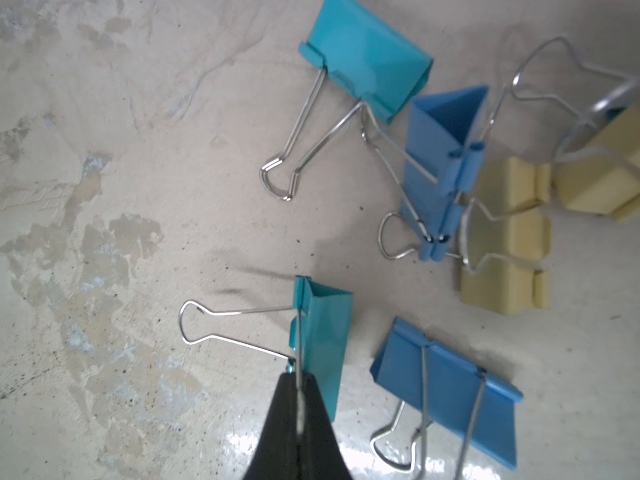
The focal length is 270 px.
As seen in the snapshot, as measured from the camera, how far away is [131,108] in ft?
0.49

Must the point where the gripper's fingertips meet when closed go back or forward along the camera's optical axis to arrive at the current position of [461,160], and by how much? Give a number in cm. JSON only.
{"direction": "back", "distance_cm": 2.6}

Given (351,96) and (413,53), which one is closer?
(413,53)

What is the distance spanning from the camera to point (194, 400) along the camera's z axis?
144 mm

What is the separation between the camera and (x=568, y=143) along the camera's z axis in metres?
0.11

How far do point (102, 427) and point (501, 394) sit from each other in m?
0.21

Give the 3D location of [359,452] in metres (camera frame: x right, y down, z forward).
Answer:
(0.018, 0.092, 0.129)

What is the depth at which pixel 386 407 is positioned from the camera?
0.13 metres

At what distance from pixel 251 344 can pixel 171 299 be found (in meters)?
0.05

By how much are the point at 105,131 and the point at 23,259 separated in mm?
104

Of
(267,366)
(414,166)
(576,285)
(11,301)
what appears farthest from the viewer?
(11,301)

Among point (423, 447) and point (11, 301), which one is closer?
point (423, 447)

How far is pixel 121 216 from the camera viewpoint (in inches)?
5.94

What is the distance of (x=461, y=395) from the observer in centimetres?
10.8

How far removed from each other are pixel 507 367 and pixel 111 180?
220 mm

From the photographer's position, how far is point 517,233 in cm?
9.9

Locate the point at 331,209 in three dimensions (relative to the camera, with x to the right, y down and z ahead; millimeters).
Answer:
(5, -14, 129)

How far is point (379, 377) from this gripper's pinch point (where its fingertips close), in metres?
0.03

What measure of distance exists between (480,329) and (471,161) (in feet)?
0.26

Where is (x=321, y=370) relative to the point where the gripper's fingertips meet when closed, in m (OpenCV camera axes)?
(0.008, -0.003, 0.010)

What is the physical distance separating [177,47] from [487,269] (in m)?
0.18

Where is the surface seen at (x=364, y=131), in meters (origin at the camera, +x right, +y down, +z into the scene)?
(0.020, -0.046, 0.125)

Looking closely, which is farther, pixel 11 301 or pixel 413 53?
pixel 11 301

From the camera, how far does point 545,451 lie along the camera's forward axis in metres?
0.12

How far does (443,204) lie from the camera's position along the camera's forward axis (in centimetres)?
8.4

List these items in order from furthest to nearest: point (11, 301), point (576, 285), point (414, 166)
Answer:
1. point (11, 301)
2. point (576, 285)
3. point (414, 166)

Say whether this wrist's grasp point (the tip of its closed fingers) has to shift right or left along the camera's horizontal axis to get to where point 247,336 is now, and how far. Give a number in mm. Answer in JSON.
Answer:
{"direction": "left", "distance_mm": 30}
